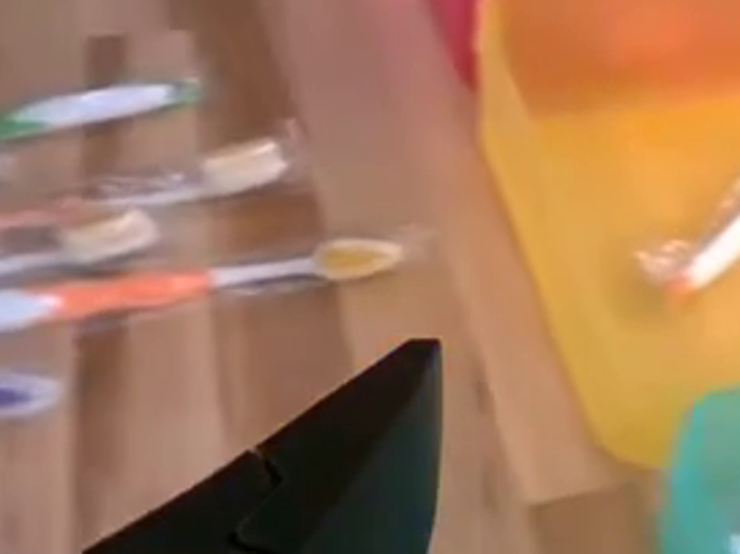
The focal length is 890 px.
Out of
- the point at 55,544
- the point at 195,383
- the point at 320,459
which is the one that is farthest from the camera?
the point at 195,383

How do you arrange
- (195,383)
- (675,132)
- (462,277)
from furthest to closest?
(675,132) > (462,277) > (195,383)

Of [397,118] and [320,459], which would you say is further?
[397,118]

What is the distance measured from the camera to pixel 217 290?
32.9cm

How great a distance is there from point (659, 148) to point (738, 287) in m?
0.078

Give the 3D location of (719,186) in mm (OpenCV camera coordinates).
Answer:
(150, -38, 360)

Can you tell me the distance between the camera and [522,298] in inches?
12.89

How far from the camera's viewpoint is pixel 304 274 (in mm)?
331

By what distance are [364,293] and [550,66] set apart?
129 millimetres

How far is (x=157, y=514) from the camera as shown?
0.227 ft

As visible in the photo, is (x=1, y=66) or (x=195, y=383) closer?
(x=195, y=383)

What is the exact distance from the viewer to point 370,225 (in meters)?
0.348

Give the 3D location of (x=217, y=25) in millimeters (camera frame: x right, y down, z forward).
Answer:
(-68, -116, 417)

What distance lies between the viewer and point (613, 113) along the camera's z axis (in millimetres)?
386

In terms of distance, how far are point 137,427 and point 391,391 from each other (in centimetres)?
22.4

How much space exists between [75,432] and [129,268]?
0.063 meters

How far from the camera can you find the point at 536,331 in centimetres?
31.9

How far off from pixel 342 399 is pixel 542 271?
237 millimetres

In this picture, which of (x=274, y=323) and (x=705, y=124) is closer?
(x=274, y=323)

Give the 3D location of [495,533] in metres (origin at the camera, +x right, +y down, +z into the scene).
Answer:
(0.039, 0.079, 0.275)

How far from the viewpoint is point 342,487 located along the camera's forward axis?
70 millimetres

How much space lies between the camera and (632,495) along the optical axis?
0.281 m

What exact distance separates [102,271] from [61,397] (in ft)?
0.157
